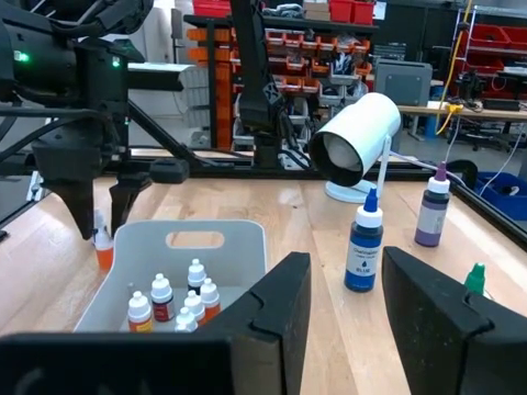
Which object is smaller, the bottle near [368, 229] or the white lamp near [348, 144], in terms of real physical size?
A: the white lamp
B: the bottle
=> B
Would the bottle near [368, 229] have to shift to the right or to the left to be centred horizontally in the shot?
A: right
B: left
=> B
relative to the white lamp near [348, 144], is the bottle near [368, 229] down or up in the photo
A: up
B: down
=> B
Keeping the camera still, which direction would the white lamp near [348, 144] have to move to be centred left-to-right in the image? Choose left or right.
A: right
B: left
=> B
